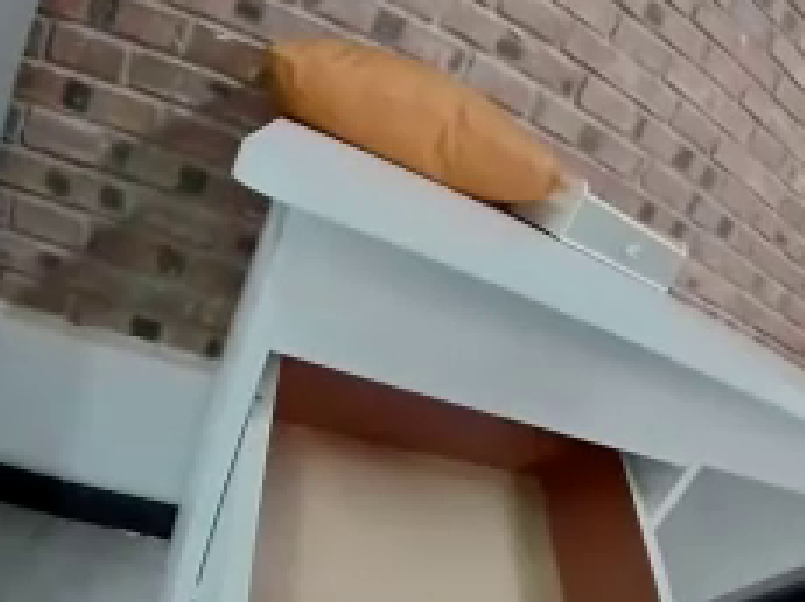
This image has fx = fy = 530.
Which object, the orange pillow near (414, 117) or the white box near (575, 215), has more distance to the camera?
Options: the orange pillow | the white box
the white box
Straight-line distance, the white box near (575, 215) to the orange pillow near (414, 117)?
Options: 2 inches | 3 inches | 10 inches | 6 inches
10 inches
